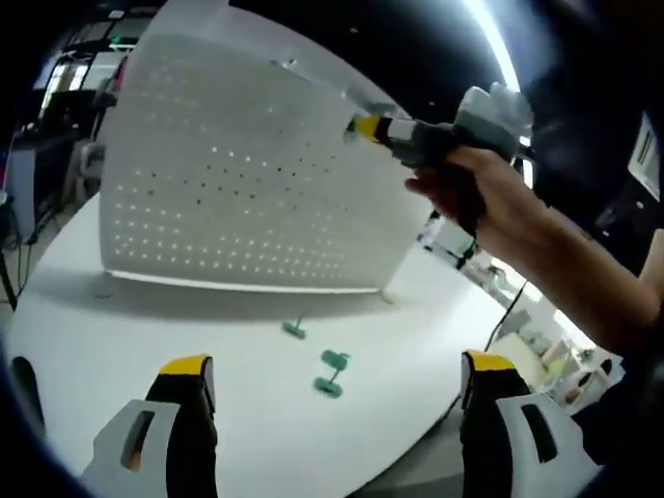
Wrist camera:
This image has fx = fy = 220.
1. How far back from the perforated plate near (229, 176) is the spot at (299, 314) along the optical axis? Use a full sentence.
Along the optical axis, the spot at (299, 314) is offset behind the perforated plate near (229, 176) by 137 mm.
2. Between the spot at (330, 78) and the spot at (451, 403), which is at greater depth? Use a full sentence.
As for the spot at (330, 78) and the spot at (451, 403), the farther away is the spot at (330, 78).
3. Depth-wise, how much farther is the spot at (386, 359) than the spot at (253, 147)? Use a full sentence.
Along the viewing axis, the spot at (386, 359) lies beyond the spot at (253, 147) by 128 mm.
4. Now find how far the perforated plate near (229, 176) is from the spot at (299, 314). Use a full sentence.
The actual distance between the spot at (299, 314) and the perforated plate near (229, 176) is close to 275 mm.
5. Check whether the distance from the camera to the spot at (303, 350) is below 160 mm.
Nope.
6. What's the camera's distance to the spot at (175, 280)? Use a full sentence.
From the lens, the spot at (175, 280) is about 303 mm away.
